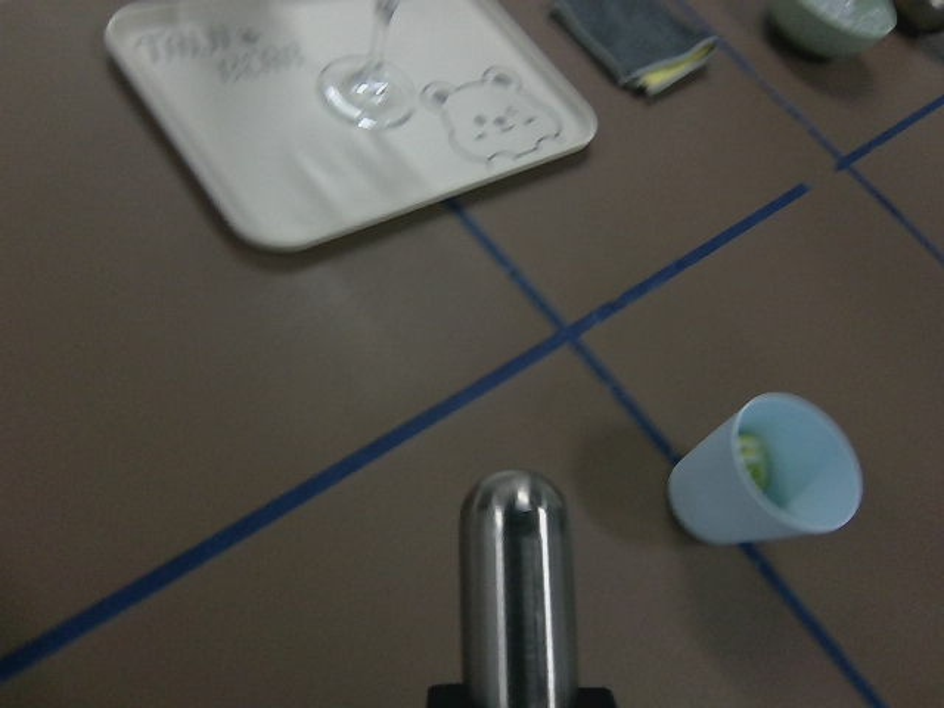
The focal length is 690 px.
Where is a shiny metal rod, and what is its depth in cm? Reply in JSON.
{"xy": [519, 637], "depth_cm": 11.4}
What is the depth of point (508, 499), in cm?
12.5
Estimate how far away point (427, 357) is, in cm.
39.7
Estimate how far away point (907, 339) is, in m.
0.534
